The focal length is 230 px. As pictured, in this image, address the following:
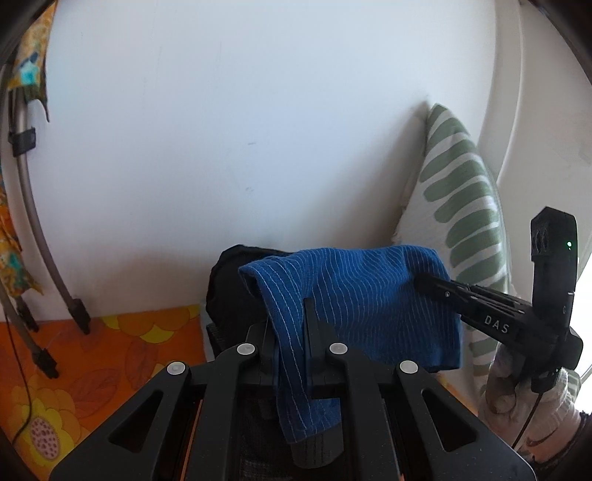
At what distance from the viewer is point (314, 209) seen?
33.7cm

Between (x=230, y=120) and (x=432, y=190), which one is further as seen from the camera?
(x=432, y=190)

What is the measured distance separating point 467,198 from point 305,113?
1.008ft

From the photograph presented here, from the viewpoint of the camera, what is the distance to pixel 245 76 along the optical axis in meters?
0.182

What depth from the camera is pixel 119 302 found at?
236 mm

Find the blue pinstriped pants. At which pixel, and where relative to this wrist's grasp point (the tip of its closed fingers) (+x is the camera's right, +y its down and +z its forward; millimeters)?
[355,292], offset (42, -4, 12)

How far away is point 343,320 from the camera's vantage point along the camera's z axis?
13.5 centimetres

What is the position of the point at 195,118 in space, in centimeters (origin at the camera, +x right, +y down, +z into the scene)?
(-9.6, -12.6, 18.4)

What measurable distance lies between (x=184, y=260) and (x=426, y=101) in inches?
20.06

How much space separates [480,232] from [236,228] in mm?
393

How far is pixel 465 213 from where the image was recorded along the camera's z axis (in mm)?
310

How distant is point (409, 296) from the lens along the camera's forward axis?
16.6cm

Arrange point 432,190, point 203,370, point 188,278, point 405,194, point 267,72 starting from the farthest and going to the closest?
point 405,194 → point 432,190 → point 188,278 → point 267,72 → point 203,370

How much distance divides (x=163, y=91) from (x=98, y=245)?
0.583 feet

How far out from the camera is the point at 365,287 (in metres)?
0.147

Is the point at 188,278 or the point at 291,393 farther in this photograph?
the point at 188,278

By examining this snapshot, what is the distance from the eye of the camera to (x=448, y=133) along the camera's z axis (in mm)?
305

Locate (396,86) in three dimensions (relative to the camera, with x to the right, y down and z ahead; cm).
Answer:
(16.9, -26.1, 27.5)

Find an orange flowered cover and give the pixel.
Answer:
(93, 370)
